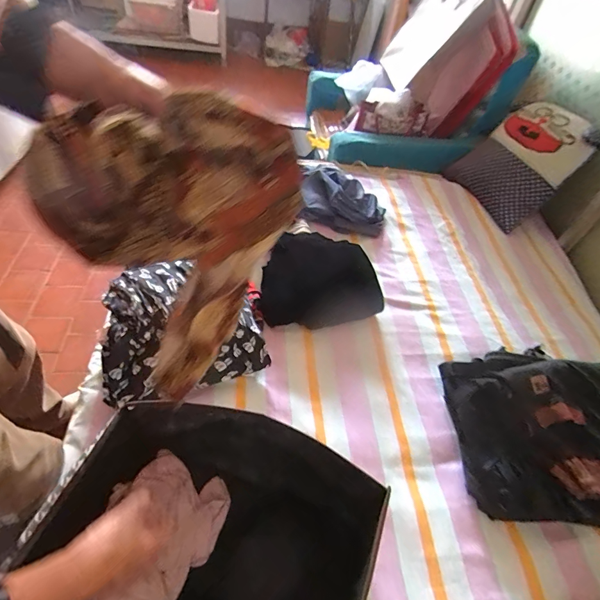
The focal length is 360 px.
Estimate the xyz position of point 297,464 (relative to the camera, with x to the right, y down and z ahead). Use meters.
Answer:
(-0.004, 0.250, 0.546)

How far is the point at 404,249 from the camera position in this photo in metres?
1.040

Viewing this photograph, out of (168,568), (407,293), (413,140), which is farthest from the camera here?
(413,140)

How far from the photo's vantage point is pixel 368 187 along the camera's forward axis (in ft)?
4.011

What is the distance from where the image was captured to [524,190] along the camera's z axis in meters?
1.111

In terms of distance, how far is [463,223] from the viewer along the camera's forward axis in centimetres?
114.2

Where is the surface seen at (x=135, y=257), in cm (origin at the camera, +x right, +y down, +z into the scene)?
(-17.6, -4.6, 38.3)

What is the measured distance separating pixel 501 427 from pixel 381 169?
94.2 cm

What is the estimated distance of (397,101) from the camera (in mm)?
1310

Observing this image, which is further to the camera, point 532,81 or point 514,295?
point 532,81

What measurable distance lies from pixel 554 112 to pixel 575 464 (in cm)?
97.6

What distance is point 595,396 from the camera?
2.169ft

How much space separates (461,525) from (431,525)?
0.059 meters

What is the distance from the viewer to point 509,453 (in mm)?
628

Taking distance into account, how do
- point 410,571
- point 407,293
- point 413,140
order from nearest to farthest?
point 410,571, point 407,293, point 413,140

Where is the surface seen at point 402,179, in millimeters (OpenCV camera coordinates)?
(363, -427, 1274)

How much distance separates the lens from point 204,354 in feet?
1.614

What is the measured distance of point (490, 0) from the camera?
3.605 ft

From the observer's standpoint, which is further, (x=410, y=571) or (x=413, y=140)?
(x=413, y=140)

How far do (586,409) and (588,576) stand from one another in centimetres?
26.6

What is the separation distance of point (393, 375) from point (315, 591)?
0.417 meters

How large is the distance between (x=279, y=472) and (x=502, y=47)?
1306 millimetres

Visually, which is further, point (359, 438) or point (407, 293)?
point (407, 293)
